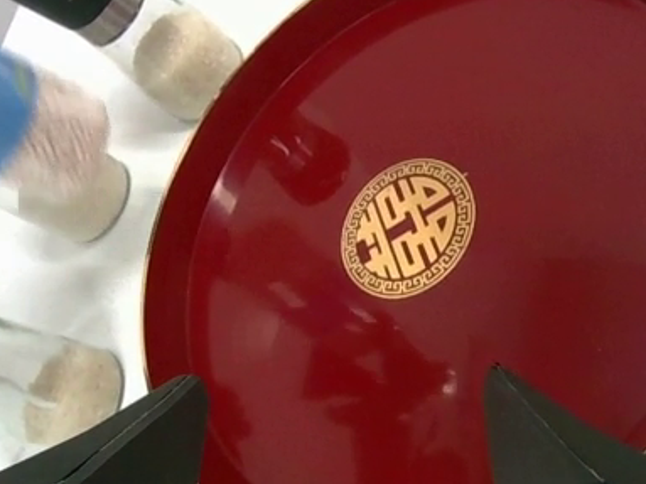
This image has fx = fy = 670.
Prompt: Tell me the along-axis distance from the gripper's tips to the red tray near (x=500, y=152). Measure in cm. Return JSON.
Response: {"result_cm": 16.0}

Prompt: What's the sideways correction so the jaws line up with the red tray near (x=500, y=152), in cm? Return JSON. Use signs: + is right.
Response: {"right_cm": 6.6}

